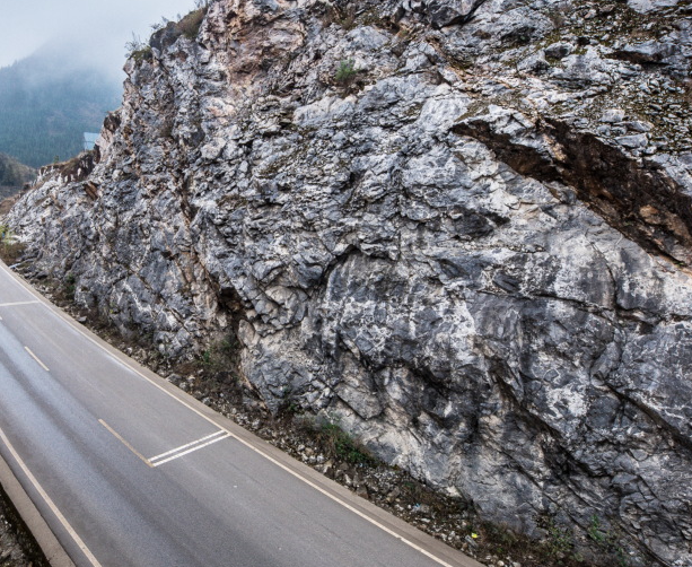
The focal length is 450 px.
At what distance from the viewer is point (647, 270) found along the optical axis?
9.78 metres

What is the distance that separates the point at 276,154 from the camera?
1546 cm

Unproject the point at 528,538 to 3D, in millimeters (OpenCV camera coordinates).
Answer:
(3479, 4948, 9996)

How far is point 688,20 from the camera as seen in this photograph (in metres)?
12.1

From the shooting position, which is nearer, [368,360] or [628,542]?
[628,542]

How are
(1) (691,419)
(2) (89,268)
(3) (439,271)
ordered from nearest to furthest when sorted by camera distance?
(1) (691,419) < (3) (439,271) < (2) (89,268)

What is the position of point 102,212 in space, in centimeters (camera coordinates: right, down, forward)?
(-1279, -374, 2178)

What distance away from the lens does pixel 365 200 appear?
43.0ft

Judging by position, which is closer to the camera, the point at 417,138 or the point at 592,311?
the point at 592,311

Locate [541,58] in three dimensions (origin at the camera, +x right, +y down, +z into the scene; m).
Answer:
(5.22, -6.26, 12.70)

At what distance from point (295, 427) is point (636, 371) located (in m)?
8.01

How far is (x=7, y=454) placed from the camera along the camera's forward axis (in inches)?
417

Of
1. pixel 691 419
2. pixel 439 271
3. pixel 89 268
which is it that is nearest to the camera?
pixel 691 419

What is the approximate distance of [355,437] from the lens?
1201cm

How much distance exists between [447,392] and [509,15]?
11.4 meters

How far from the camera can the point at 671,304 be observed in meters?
9.45

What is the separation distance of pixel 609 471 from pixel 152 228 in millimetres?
17007

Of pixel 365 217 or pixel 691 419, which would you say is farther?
pixel 365 217

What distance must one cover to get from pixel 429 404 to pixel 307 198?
22.9 feet

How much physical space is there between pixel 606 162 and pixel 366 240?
227 inches

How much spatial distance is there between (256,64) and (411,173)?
11.2 metres

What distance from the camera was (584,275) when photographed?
10.2m

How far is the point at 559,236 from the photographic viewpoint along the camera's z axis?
10.6 meters
